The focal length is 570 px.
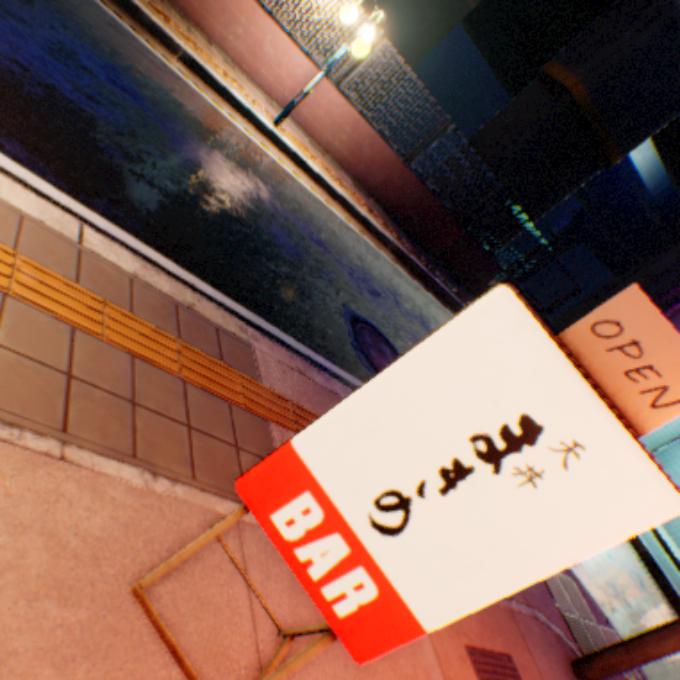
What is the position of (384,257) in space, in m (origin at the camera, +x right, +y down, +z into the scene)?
(0.79, -1.58, 11.47)

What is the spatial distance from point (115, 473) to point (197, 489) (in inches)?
18.3

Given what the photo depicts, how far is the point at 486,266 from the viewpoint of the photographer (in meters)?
16.2

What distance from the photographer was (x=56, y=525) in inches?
76.4

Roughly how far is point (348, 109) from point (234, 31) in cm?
276

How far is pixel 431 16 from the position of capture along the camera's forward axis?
80.3ft

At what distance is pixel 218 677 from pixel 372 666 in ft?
3.49

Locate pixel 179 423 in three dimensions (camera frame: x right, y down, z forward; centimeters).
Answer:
(-85, 44, 287)

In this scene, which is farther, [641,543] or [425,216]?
[425,216]

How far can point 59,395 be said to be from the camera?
234 cm

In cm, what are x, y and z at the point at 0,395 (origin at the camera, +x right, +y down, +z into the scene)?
(-134, 22, 210)

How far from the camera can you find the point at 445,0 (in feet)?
79.5

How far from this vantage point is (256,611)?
247 cm

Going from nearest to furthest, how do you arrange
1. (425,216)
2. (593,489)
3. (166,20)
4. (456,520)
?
(593,489) → (456,520) → (166,20) → (425,216)

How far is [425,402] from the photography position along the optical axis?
1.84 meters

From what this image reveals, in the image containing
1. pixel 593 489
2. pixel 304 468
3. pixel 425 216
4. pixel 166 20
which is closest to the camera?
pixel 593 489

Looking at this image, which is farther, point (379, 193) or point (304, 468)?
point (379, 193)

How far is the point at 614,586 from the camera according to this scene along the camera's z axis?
29.5 ft

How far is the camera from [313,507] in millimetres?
1998

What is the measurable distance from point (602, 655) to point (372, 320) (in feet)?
14.7

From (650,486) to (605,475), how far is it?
109mm

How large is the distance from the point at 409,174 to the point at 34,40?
9.48m

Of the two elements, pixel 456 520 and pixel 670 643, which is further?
pixel 670 643
